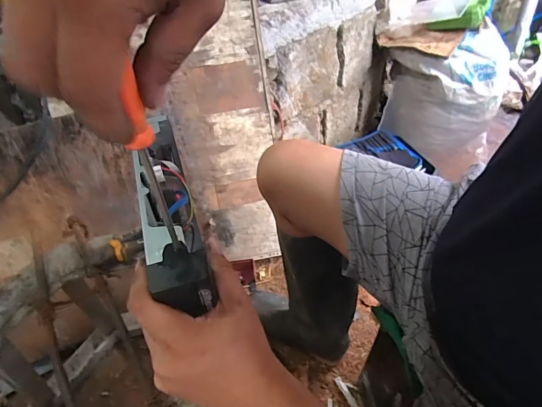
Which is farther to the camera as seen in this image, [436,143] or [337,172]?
[436,143]

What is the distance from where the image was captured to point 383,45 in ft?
3.965

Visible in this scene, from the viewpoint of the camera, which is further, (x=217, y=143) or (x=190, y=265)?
(x=217, y=143)

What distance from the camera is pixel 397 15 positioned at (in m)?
1.193

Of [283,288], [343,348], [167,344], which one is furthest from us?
[283,288]

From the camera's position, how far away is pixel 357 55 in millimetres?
1155

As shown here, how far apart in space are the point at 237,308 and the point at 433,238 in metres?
0.286

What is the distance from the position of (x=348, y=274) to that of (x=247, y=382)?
0.345m

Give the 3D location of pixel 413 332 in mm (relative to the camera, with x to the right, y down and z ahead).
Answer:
(172, 157, 454)

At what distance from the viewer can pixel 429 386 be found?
0.400 meters

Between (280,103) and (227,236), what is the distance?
397 mm

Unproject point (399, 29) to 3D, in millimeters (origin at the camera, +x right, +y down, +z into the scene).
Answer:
(407, -552, 1192)

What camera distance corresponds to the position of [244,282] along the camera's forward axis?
3.174ft

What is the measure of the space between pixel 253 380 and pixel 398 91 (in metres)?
1.210

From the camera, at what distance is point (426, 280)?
1.414 feet

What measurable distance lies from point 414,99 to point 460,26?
0.246 meters

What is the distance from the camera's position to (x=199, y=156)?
2.793ft

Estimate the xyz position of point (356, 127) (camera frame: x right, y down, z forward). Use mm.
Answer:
(313, -278, 1375)

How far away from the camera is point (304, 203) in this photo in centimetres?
57.2

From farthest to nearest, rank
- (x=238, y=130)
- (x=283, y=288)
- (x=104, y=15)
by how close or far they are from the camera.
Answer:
(x=283, y=288) > (x=238, y=130) > (x=104, y=15)

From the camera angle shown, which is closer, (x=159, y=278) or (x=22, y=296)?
(x=159, y=278)

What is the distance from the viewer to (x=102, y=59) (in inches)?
5.41

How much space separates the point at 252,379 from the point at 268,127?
0.667 metres
